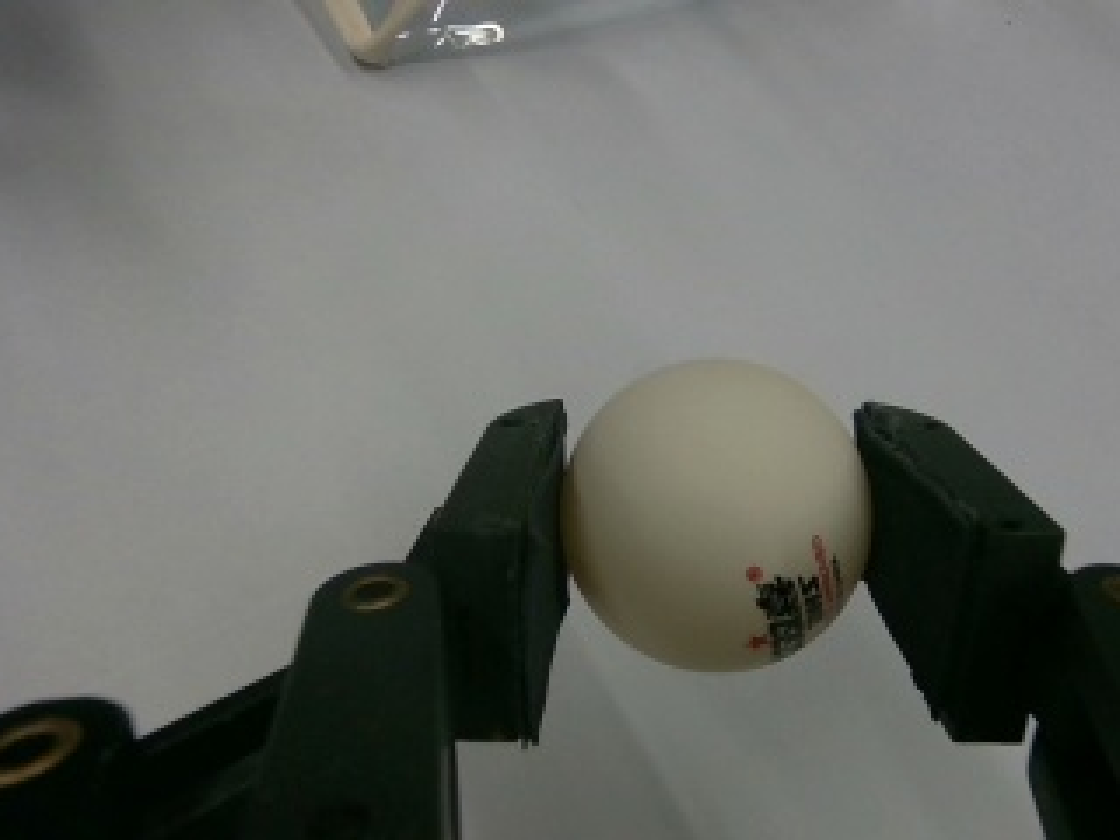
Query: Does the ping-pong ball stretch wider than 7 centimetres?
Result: No
